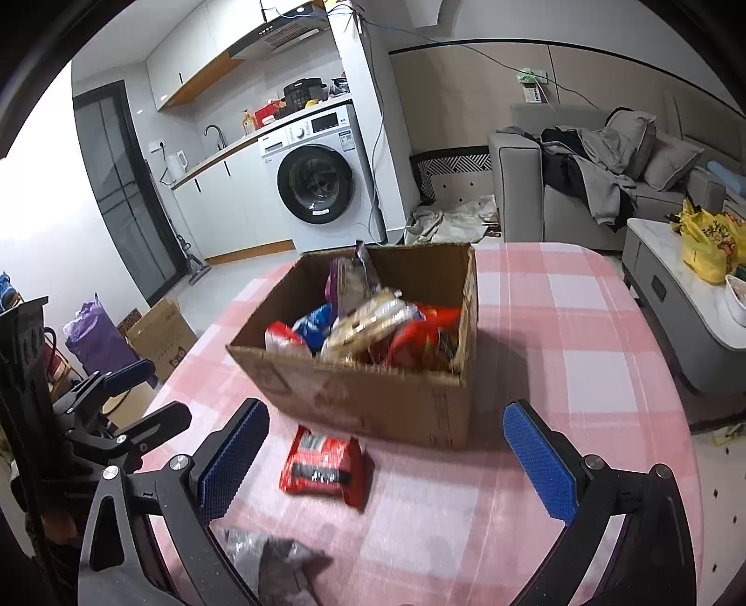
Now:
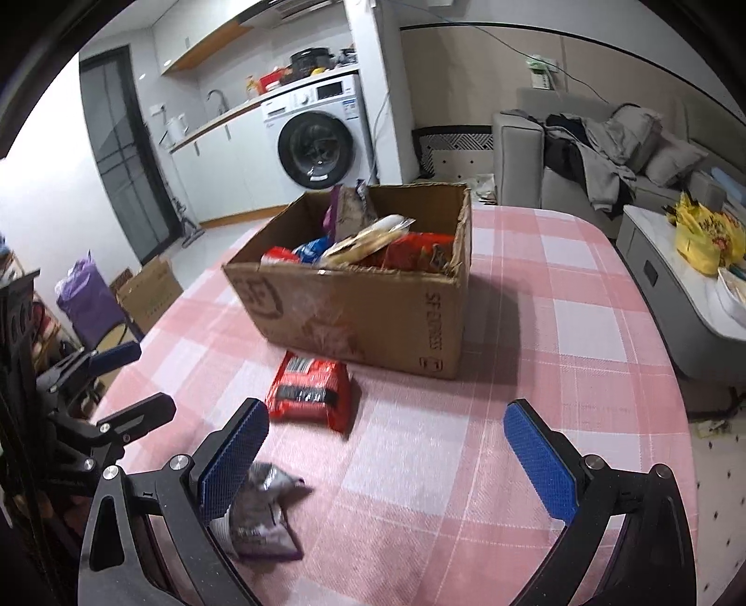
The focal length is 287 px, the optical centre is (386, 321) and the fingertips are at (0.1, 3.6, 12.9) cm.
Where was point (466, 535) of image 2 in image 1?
[476, 596]
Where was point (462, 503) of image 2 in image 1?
[473, 567]
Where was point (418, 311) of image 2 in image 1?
[425, 402]
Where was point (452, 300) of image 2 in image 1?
[459, 395]
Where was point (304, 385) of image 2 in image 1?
[318, 464]
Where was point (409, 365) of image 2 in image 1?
[419, 439]
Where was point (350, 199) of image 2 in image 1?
[350, 272]
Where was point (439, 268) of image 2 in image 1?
[445, 357]
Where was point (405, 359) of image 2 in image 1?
[416, 436]
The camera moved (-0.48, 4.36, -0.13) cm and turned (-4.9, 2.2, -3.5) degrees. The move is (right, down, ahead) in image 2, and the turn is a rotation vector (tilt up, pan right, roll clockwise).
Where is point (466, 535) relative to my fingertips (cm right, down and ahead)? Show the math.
Match in image 1: (476, 596)
Lens distortion: too large to triangulate
Estimated depth: about 13.7 cm
Right of the camera: about 5.0 cm
Down from the camera: about 13.4 cm
From the fingertips = (right, down, depth) - fingertips = (5.0, 13.4, 13.7) - (0.1, 3.6, 12.9) = (4.9, 9.8, 0.8) cm
Between the fingers? no
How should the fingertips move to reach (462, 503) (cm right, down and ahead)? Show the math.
Match in image 1: (473, 567)
Lens distortion: too large to triangulate
Estimated depth: about 15.4 cm
Right of the camera: about 4.9 cm
Down from the camera: about 11.8 cm
From the fingertips = (right, down, depth) - fingertips = (4.9, 11.8, 15.4) - (0.1, 3.6, 12.9) = (4.8, 8.2, 2.5) cm
Between the fingers? no
